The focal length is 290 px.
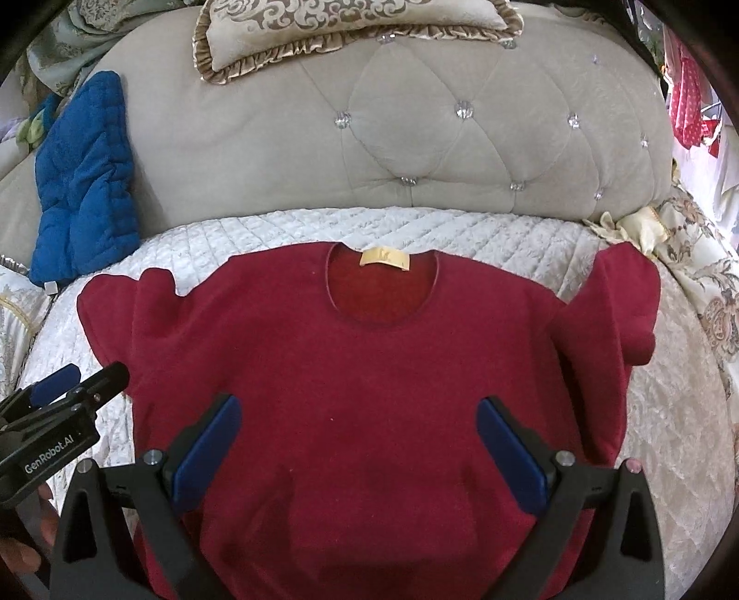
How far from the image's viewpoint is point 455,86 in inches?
9.85

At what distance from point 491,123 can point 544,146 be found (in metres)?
0.082

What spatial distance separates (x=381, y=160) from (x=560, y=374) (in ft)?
1.061

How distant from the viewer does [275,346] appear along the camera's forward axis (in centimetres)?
21.5

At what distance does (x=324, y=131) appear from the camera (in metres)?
0.325

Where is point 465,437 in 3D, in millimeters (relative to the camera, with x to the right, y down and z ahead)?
(67, 76, 157)

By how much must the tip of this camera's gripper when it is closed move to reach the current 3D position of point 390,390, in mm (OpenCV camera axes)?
(20, 14, 59)

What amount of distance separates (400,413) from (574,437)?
12.6cm

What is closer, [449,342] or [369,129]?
[449,342]

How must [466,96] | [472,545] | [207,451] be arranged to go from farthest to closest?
1. [466,96]
2. [472,545]
3. [207,451]

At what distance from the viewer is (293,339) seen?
0.220 meters

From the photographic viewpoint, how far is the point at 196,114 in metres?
0.324

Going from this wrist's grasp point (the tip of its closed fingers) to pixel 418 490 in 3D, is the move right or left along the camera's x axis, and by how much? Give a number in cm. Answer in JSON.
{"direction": "right", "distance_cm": 3.3}

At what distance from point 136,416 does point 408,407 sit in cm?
20.4

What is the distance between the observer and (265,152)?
14.14 inches

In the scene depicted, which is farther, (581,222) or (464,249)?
(581,222)

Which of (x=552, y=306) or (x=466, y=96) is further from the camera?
(x=466, y=96)

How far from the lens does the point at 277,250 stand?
293 mm

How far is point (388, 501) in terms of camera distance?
0.440ft

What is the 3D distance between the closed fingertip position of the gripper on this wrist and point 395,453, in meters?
0.058

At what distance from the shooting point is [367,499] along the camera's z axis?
0.446 ft

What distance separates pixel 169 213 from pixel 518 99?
25.31 inches

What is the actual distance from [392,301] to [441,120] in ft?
0.810

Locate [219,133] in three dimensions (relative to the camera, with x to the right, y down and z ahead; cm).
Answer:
(-22.4, -29.4, 34.6)

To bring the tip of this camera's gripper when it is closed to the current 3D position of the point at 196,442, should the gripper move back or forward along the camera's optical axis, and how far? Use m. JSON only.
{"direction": "back", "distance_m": 0.055}

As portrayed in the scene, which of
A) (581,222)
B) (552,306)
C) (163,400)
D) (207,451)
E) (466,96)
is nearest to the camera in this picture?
(207,451)

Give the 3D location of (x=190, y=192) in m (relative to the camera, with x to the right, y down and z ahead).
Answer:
(-0.315, -0.233, 0.429)
